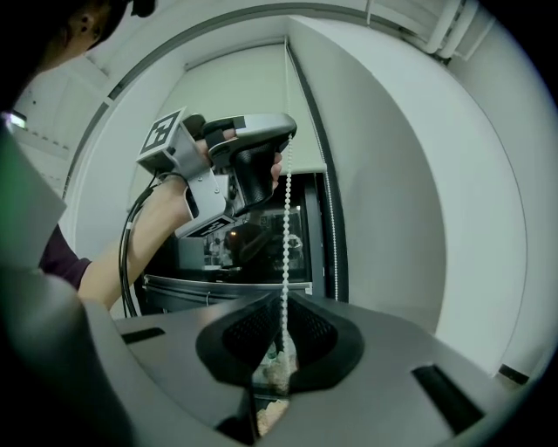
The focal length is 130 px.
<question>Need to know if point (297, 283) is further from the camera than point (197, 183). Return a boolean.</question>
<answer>true</answer>
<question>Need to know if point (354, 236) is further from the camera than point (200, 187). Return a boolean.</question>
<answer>true</answer>
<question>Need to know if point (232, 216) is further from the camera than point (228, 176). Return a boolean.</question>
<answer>true</answer>
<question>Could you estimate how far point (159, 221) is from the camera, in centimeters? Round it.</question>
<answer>Looks like 12 cm.</answer>
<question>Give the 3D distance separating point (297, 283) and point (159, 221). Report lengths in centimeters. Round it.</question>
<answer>~32 cm</answer>
